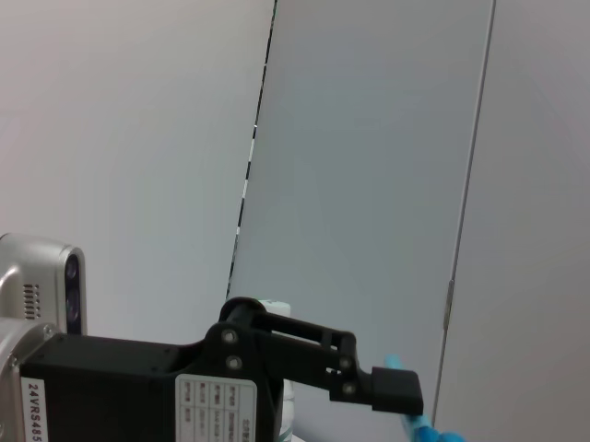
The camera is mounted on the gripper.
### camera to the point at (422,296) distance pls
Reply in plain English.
About 570 mm.

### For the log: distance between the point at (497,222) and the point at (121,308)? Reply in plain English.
The distance is about 499 mm.

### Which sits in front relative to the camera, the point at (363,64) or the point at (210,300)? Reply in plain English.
The nearer one is the point at (363,64).

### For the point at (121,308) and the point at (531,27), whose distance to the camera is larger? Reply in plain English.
Probably the point at (121,308).

